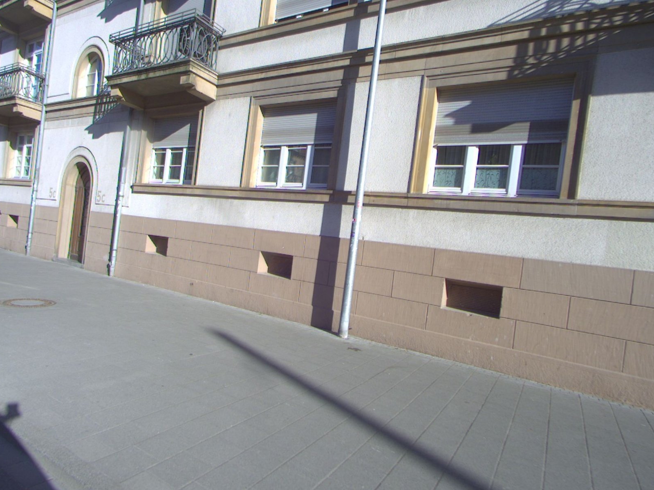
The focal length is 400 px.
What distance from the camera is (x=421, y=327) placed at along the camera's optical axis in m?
6.23

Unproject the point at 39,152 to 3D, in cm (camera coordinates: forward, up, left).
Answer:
(1266, 284, 920)

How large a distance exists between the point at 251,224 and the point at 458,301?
13.8 ft

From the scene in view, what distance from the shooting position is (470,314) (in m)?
5.98

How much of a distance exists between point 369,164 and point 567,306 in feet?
11.6

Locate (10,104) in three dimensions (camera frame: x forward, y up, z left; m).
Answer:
(12.36, 4.22, 9.89)

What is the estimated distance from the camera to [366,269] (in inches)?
266

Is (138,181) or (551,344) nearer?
(551,344)

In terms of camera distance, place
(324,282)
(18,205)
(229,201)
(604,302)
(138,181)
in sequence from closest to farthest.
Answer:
(604,302) → (324,282) → (229,201) → (138,181) → (18,205)

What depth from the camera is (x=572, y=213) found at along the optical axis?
5345mm

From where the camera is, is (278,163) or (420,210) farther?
(278,163)

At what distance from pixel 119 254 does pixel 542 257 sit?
9539 mm

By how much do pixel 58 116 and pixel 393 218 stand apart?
1156cm

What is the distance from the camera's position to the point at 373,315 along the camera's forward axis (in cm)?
665

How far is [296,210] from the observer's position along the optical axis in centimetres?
760

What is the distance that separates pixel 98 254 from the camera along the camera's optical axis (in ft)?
35.4

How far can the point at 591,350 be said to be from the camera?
16.9 feet

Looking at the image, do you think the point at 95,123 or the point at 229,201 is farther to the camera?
the point at 95,123

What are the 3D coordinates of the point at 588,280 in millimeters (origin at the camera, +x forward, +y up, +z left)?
(5228, -439, -3308)

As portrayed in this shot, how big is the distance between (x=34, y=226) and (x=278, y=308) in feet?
33.1

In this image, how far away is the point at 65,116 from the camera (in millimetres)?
12139

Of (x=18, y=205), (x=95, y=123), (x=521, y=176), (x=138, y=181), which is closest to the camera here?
(x=521, y=176)

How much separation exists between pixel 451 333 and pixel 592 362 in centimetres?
174
